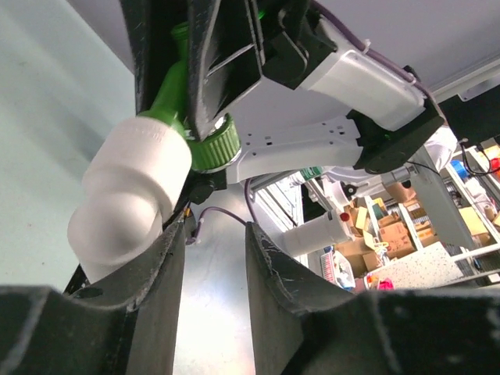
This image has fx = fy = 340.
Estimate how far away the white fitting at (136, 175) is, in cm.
12.4
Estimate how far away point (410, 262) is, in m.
3.747
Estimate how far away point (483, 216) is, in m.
3.674
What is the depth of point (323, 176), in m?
1.402
